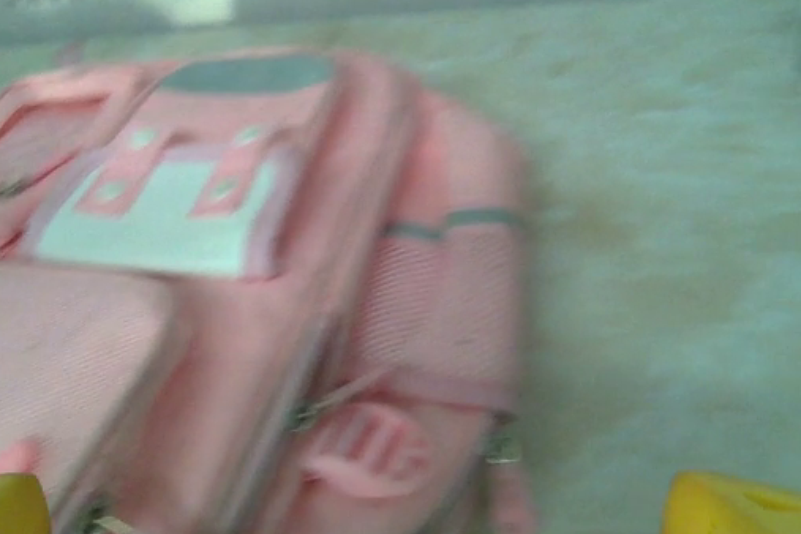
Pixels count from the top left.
- the large pink fabric backpack @ (x=210, y=294) fingertip range: 15.1 cm
